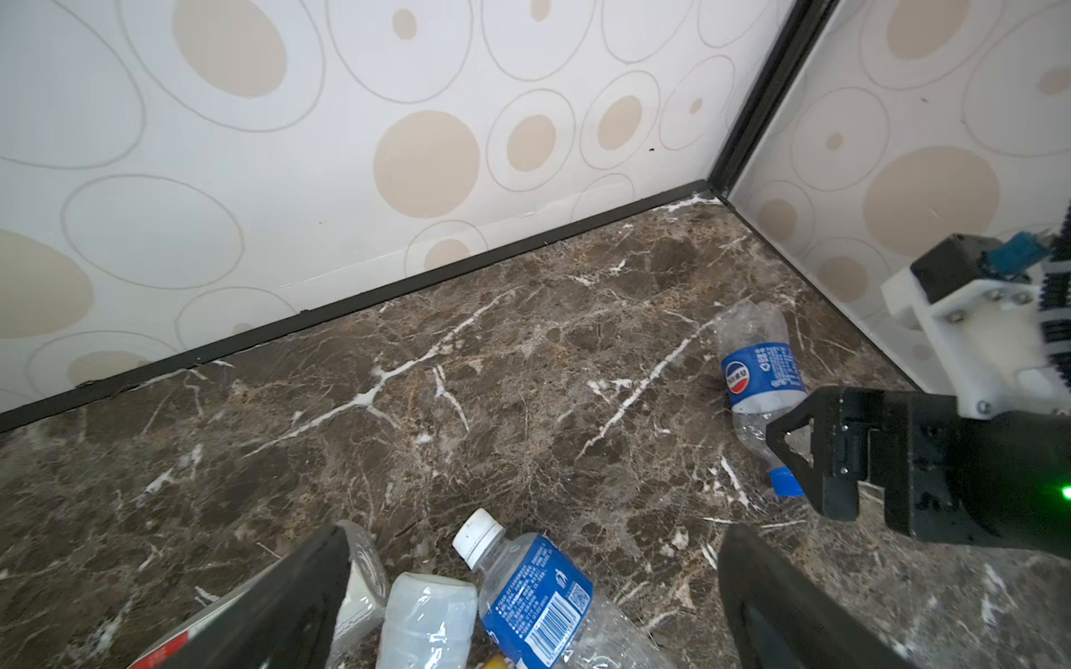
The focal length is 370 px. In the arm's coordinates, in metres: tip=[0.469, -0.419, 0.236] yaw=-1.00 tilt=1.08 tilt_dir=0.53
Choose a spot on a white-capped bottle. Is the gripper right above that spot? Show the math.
White-capped bottle: at (533, 602)
Spot straight below the gripper: (508, 586)
Offset right in the picture: about 0.015 m
Offset up in the picture: about -0.007 m
Picture right, in the arm's axes = (cos(yaw), sin(yaw)) = (cos(-1.00), sin(-1.00)) = (0.540, -0.841)
Picture up, in the arm's axes = (-sin(yaw), cos(yaw)) = (0.841, 0.540)
Move = offset right * picture right + offset up * picture up = 0.015 * (0.540, -0.841) + (-0.007) * (0.841, 0.540) = (0.002, -0.016) m
New position = tip + move = (0.469, -0.419) + (0.002, -0.016) = (0.471, -0.435) m
Distance to move = sqrt(0.002^2 + (-0.016)^2) = 0.016 m
Lined up (within 0.02 m)? 0.016 < 0.02, so yes
